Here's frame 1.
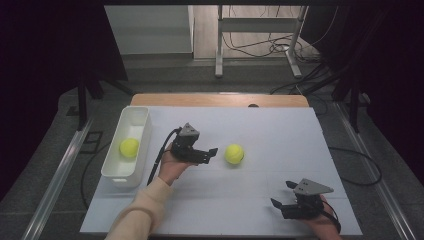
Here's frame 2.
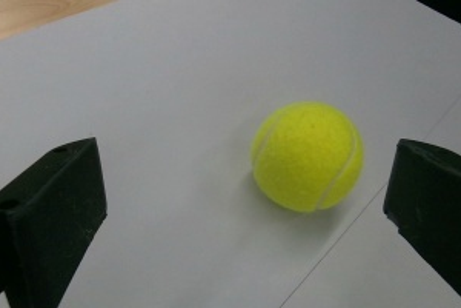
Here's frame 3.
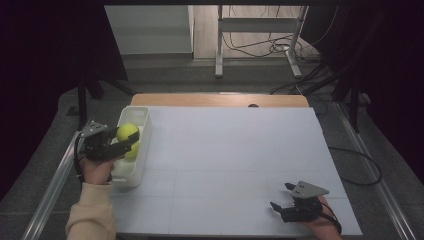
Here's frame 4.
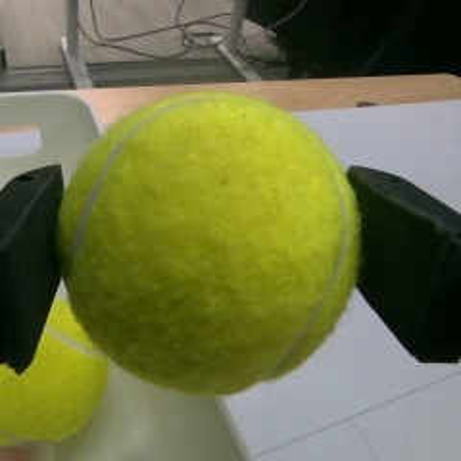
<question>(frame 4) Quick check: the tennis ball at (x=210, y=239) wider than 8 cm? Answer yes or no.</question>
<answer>No</answer>
